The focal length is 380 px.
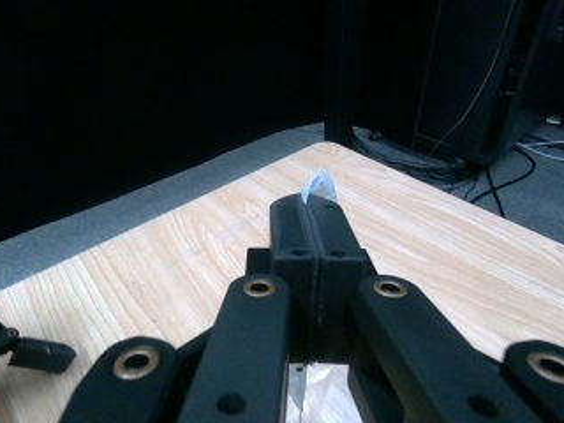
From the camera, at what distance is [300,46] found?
1625mm

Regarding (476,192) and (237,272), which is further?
(476,192)

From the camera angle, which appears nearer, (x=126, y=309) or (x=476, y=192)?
(x=126, y=309)

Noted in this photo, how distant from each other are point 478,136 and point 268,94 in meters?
0.82

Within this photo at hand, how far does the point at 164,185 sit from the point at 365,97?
2.968 ft

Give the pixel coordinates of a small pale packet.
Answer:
(319, 185)

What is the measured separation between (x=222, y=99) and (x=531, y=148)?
1379 mm

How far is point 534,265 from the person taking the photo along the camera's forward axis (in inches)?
14.26

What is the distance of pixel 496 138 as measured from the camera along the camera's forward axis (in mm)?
1449

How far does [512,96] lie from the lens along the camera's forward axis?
1.34 m

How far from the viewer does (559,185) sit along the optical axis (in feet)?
4.97

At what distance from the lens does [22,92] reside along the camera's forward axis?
101.3 cm

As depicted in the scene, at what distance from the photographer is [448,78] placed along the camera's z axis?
53.29 inches

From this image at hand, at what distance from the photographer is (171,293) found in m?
0.35

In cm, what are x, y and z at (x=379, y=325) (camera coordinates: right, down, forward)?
(1.6, 1.9, 6.5)

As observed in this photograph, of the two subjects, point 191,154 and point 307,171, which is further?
point 191,154

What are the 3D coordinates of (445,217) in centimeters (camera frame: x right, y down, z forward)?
(17.6, 0.7, 42.3)

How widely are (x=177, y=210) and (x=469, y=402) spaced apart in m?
0.43
